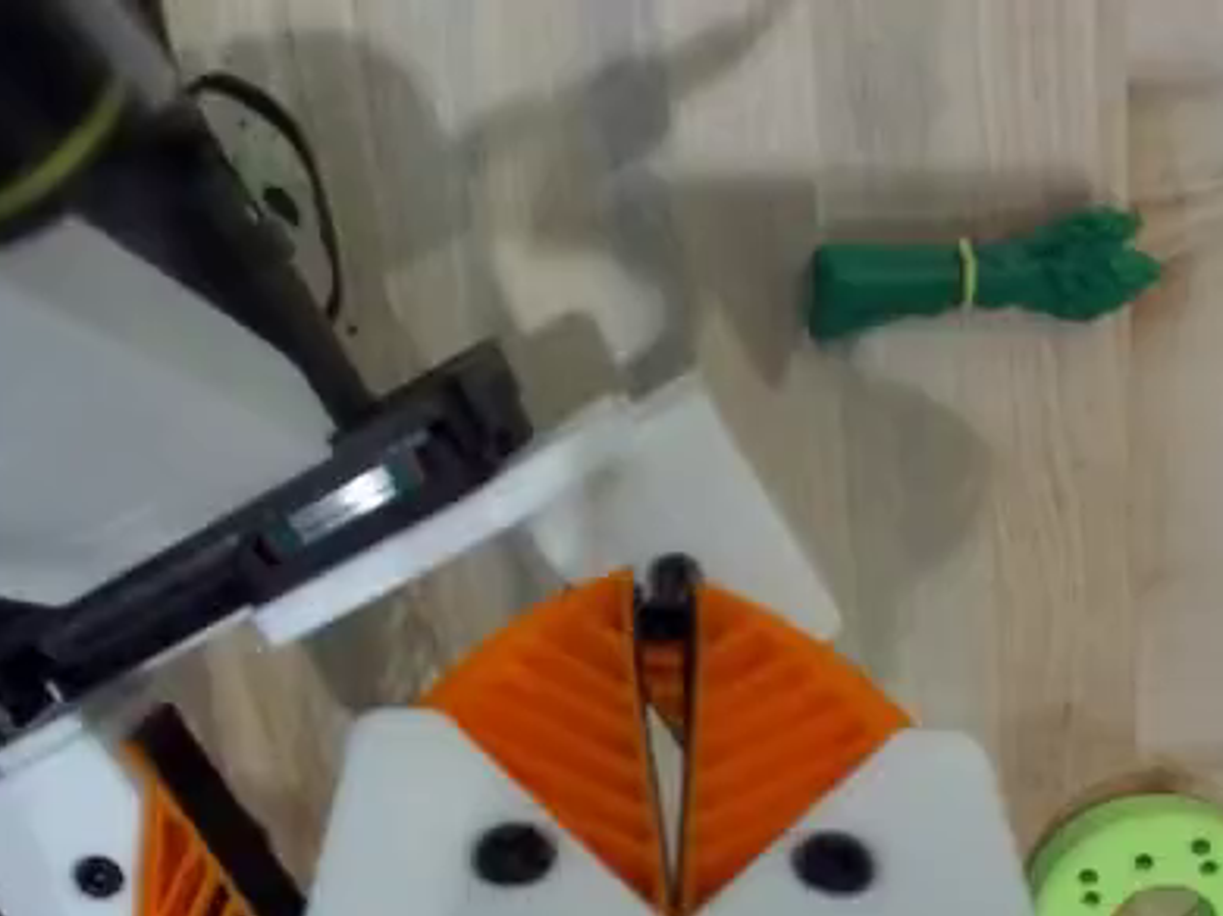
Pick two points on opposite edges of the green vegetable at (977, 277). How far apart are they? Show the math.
True size ≈ 10.1 cm
Opposite edges: (802, 299), (1154, 255)
Apparent size = √((1154 − 802)² + (299 − 255)²) = 355 px
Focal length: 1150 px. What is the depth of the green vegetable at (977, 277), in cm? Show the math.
Distance from the camera = focal length × true size / apparent size = 1150 × 10.1 / 355 = 32.7 cm
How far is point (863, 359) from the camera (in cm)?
36.9
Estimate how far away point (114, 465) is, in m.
0.163
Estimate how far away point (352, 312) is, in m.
0.375
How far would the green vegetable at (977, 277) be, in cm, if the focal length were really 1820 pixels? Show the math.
Distance from the camera = focal length × true size / apparent size = 1820 × 10.1 / 355 = 51.8 cm
